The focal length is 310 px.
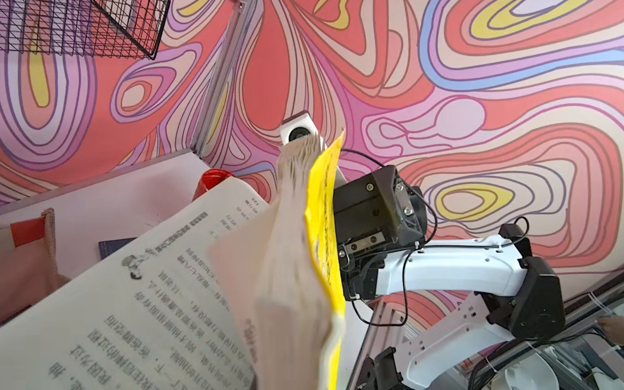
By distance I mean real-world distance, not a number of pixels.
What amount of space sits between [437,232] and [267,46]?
62.2 centimetres

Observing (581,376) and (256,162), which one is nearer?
(256,162)

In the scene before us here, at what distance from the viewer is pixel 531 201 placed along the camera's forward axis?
709 mm

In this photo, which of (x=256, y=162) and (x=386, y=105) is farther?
(x=256, y=162)

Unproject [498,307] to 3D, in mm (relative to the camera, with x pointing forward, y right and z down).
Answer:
(476, 264, 152)

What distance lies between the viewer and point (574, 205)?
684 millimetres

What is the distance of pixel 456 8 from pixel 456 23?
0.085ft

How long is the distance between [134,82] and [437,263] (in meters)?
0.695

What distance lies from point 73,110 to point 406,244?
667mm

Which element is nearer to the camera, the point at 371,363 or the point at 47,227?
the point at 47,227

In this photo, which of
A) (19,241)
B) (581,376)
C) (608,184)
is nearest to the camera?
(19,241)

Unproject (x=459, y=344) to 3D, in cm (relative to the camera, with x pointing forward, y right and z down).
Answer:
(50.7, 22.5, 21.8)

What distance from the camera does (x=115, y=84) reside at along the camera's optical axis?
0.639 metres

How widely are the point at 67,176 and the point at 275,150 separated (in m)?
0.516

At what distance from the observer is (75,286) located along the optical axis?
0.334 ft

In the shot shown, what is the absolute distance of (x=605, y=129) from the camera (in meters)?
0.633

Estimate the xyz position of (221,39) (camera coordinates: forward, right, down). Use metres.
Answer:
(0.844, -0.249, -0.394)

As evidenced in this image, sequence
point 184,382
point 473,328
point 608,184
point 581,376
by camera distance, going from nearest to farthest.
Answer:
point 184,382, point 473,328, point 608,184, point 581,376

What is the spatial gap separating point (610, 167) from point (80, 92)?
3.344 feet

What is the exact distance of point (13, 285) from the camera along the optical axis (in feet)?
1.096

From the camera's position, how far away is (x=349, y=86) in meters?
0.781

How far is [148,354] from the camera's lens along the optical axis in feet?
0.356

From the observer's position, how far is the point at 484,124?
69.8 centimetres
